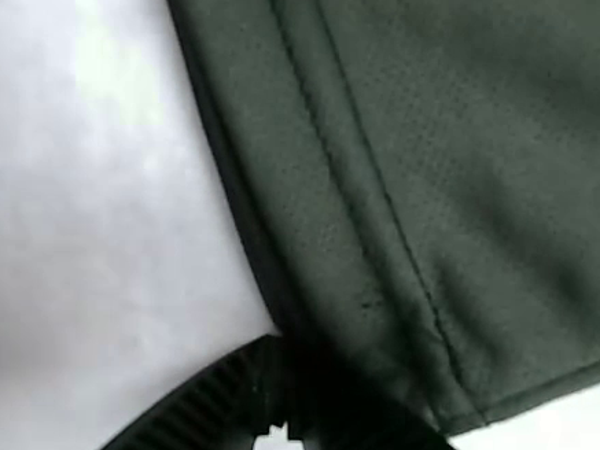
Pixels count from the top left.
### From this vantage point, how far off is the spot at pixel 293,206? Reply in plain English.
The z-distance from the camera to the spot at pixel 293,206 is 113 mm.

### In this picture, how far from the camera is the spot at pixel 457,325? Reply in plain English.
In camera coordinates, the spot at pixel 457,325 has a depth of 117 mm.

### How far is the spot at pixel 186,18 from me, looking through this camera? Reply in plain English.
The picture puts the spot at pixel 186,18 at a depth of 104 mm.

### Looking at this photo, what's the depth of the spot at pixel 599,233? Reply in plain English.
From where the picture was taken, the spot at pixel 599,233 is about 116 mm away.

